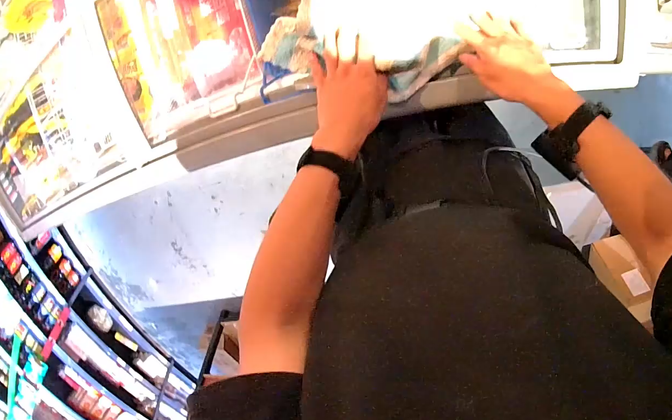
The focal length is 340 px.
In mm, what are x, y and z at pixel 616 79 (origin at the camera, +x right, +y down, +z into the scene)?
(432, -217, 365)

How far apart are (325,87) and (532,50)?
0.873 ft

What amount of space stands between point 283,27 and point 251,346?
1.250ft

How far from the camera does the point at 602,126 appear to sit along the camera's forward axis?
0.248 meters

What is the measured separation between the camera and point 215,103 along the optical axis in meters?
0.555

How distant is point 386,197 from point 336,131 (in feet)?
0.315

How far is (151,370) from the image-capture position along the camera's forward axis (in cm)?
247.6

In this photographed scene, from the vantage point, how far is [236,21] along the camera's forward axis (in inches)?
24.34

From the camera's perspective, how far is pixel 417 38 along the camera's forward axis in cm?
38.8

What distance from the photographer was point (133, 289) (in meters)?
2.262

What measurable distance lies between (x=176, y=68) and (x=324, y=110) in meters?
0.454

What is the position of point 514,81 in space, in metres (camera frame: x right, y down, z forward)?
(0.195, -0.148, 0.319)

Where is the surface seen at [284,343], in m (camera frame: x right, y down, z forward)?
(-0.046, 0.107, 0.257)

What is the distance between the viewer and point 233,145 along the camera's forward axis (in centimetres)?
55.5

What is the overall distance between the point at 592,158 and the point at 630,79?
0.996 feet

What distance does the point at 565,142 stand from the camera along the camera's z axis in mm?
283

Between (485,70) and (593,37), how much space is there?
233 mm

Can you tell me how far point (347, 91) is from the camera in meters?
0.390
